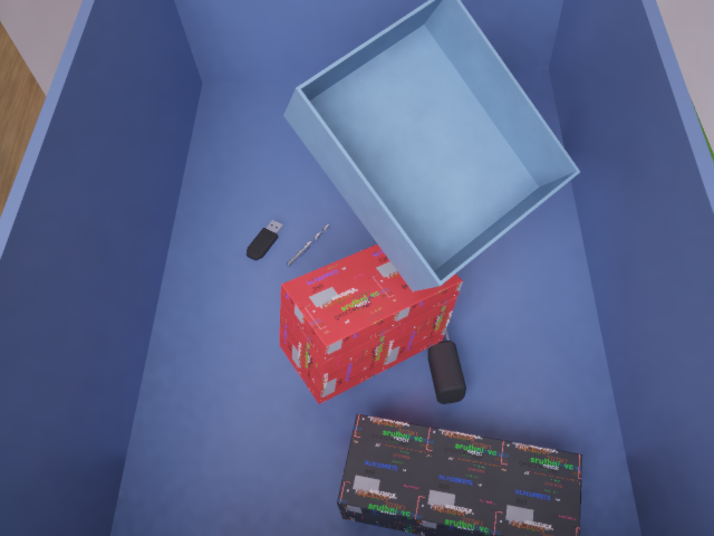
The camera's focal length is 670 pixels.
- Estimate how far from the lens the USB stick at (263, 240) is.
- 621 mm
- Let me know the depth of the spot at pixel (312, 457).
- 516 mm
- Can you tell how much farther the camera is from the spot at pixel (200, 255) than from the bin at (430, 141)?
- 153 mm
- Tell me how far it is between the USB stick at (263, 240) and the box at (358, 321).
- 209 mm
- Between the spot at pixel (388, 334) and the spot at pixel (183, 300), which is at greater depth?
- the spot at pixel (183, 300)
- Which is at less depth: the box at (358, 321) or the spot at pixel (391, 391)?
- the box at (358, 321)
